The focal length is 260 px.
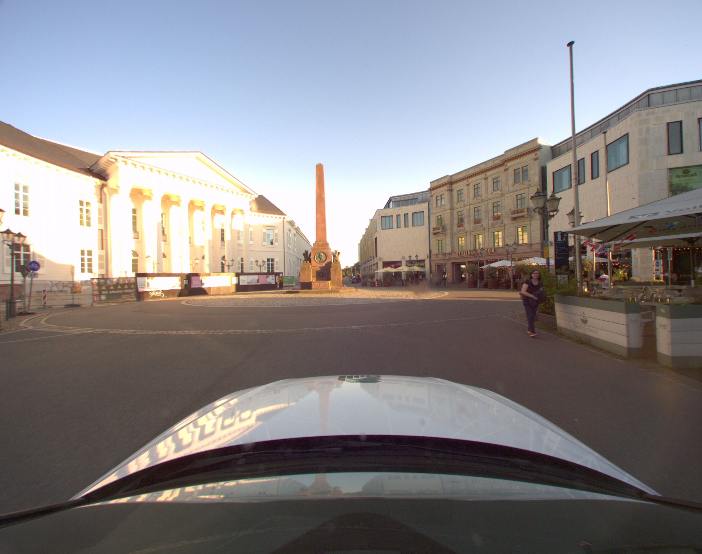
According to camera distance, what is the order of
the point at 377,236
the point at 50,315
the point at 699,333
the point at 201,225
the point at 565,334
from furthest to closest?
1. the point at 377,236
2. the point at 201,225
3. the point at 50,315
4. the point at 565,334
5. the point at 699,333

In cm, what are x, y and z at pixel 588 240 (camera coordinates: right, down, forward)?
(667, -101, 754)

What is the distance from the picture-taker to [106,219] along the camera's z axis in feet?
98.9

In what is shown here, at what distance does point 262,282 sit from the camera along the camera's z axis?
3682cm

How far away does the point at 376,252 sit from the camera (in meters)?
54.2

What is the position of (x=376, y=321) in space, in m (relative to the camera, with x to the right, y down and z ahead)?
(0.69, 1.51, 8.72)

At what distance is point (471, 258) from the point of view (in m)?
38.5

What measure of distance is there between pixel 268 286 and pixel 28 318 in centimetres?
2469

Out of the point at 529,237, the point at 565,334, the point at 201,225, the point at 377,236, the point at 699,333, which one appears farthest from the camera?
the point at 377,236

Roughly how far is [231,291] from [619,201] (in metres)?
41.0

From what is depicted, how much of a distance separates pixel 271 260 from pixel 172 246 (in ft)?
51.6

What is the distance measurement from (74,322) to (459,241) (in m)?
41.8

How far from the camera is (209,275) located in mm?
31389

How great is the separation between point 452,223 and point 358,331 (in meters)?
39.2

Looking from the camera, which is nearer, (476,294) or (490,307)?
(490,307)

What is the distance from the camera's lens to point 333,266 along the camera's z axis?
75.2ft

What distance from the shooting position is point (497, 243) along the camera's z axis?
36.7m

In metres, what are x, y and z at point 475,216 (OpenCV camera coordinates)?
(17.76, -8.66, 38.83)

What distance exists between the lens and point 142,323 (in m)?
9.40

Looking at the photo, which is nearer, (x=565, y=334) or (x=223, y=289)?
(x=565, y=334)

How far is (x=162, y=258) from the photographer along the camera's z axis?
3467 cm

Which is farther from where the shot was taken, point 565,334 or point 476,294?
point 476,294

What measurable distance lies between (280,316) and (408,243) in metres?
40.3
